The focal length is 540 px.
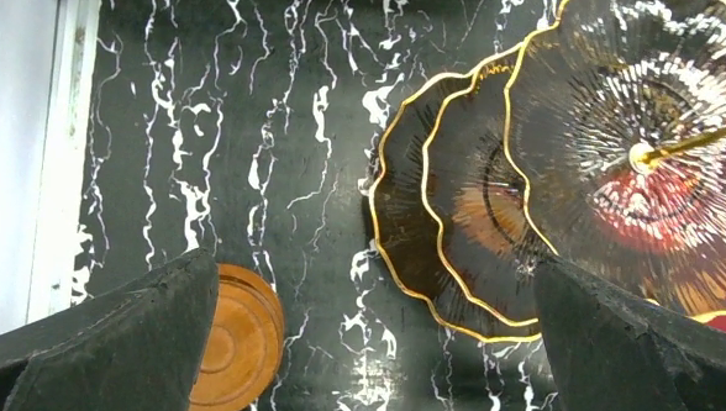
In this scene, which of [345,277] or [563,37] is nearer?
[563,37]

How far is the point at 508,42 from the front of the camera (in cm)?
51.9

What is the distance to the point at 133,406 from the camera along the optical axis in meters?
0.101

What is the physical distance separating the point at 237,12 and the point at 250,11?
1.1 centimetres

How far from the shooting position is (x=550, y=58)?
24.8cm

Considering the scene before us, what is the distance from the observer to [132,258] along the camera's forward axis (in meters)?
0.475

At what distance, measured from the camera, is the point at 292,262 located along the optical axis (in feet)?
1.597

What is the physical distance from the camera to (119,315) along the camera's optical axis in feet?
0.316

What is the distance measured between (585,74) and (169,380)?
0.730 feet

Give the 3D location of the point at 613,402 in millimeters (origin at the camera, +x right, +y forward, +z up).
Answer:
(46, 97, -36)

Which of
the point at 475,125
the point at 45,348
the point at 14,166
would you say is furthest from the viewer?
the point at 14,166

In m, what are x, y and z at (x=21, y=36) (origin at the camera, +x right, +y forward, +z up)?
(-0.296, 0.466, 0.147)

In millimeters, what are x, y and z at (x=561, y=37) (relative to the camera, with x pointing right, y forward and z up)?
(95, 250, 81)

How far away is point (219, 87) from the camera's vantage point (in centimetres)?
49.1

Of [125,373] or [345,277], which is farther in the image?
[345,277]

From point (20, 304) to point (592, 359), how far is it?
1.722ft

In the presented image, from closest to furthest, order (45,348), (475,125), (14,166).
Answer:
(45,348) → (475,125) → (14,166)

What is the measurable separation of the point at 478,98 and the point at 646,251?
0.152 meters

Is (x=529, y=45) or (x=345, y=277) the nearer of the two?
(x=529, y=45)

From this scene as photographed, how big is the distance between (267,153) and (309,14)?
13.9 centimetres

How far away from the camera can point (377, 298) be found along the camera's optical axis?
1.611 ft

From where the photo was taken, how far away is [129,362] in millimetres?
99

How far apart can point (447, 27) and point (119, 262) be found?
0.373 m
